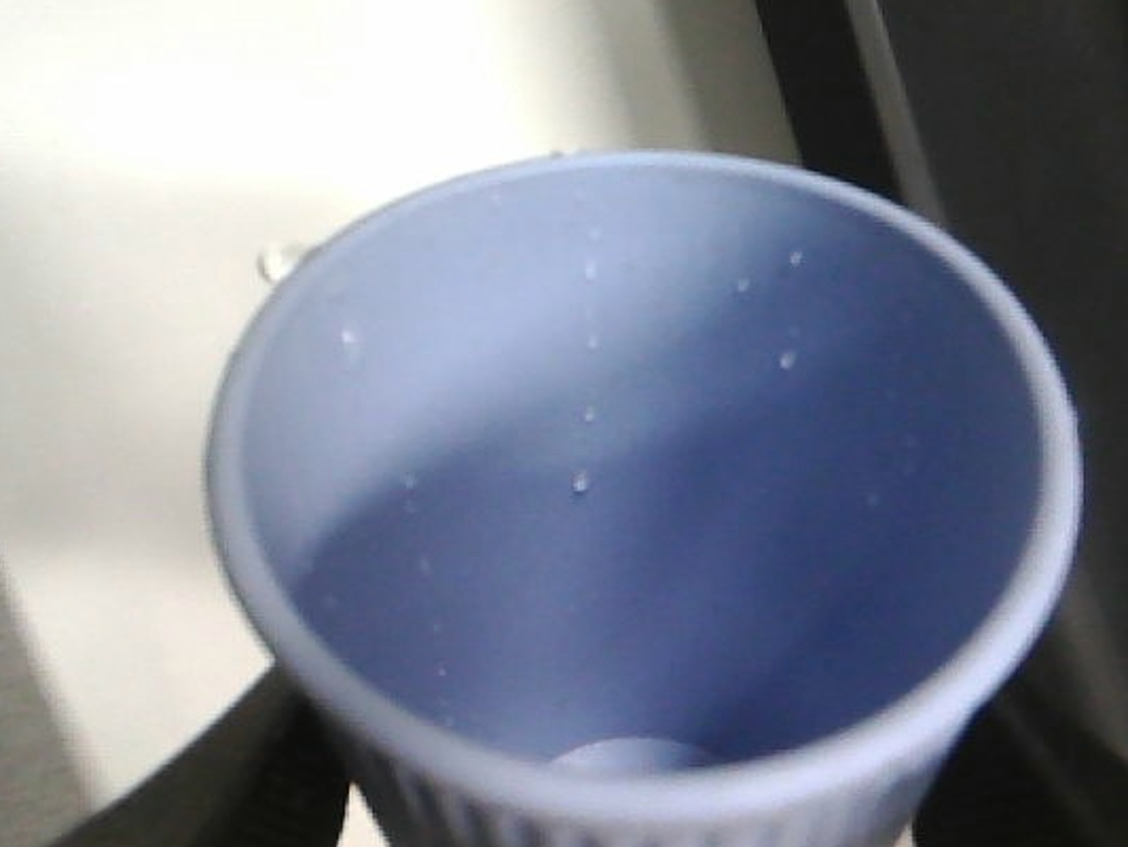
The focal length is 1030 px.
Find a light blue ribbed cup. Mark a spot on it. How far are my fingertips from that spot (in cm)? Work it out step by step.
Where the fingertips would meet: pixel (651, 714), depth ~ 11.7 cm
Light blue ribbed cup: pixel (652, 471), depth ~ 14.9 cm
Ahead = object depth - fingertip depth = 14.9 - 11.7 = 3.2 cm
Right of the fingertips ~ 0.0 cm
Down from the fingertips ~ -2.6 cm
Straight-line distance = sqrt(ahead**2 + right**2 + down**2) = sqrt(3.2**2 + 0.0**2 + (-2.6)**2) = 4.1 cm
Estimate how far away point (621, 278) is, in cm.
13.0
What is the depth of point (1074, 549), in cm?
25.7
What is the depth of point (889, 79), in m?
0.217
